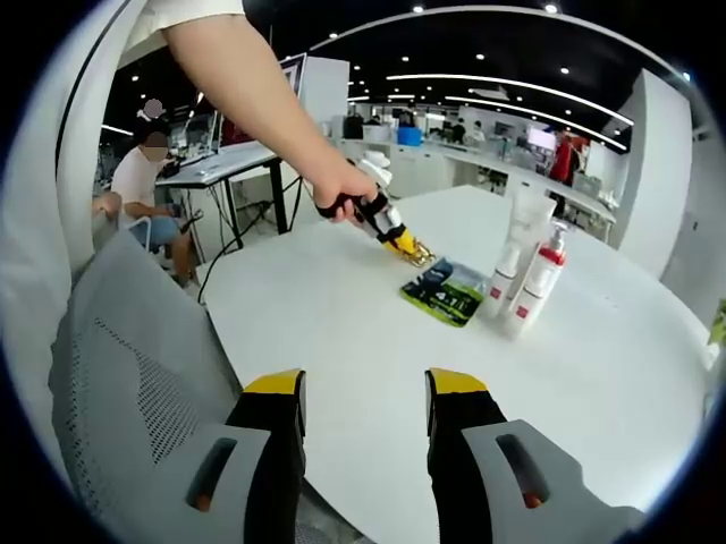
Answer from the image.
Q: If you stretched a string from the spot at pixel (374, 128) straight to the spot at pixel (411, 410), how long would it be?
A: Around 353.4cm.
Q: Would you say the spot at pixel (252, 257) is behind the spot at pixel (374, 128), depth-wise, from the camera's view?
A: No.
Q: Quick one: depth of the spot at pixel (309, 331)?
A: Around 28.8cm.
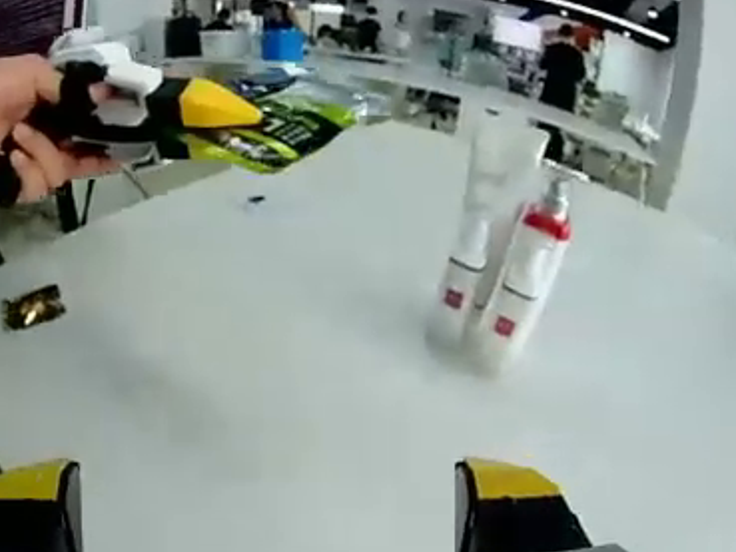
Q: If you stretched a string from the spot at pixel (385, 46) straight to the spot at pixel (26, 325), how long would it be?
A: Around 566.5cm.
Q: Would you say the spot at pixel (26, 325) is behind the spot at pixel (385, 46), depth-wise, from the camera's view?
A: No.
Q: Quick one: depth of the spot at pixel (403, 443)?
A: Around 26.1cm.
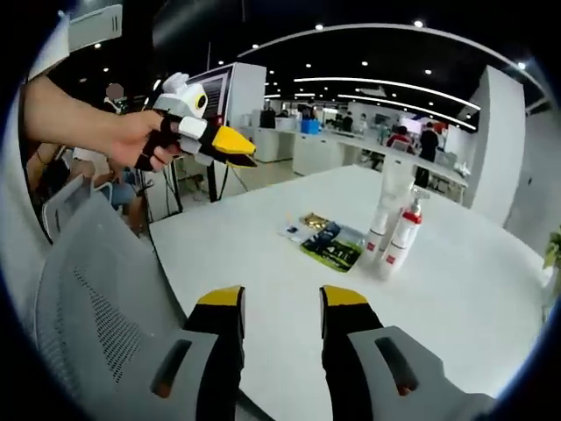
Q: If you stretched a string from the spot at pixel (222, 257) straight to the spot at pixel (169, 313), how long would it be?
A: Around 15.2cm.
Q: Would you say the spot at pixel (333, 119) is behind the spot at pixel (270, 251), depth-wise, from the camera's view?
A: Yes.
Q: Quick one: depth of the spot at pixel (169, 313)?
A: Around 20.2cm.
